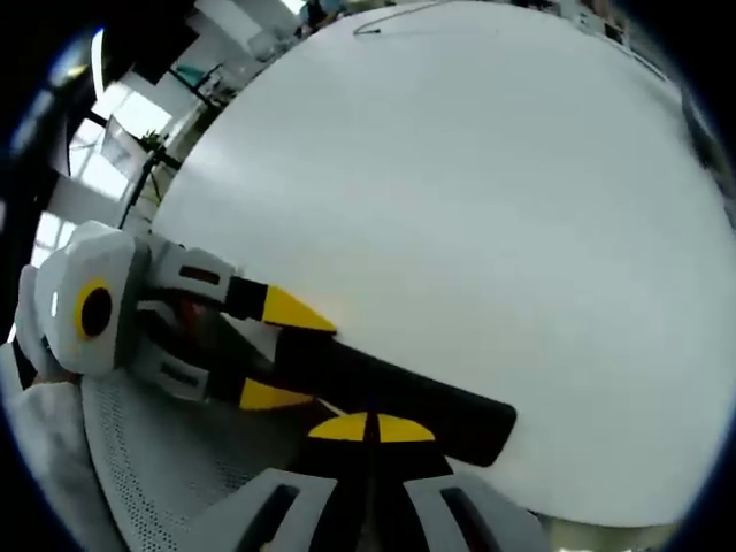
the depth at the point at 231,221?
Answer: Roughly 25.3 centimeters.
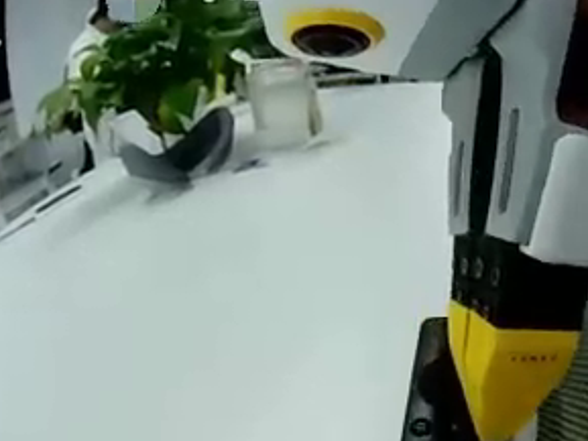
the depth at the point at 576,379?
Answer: Roughly 13.7 centimeters.
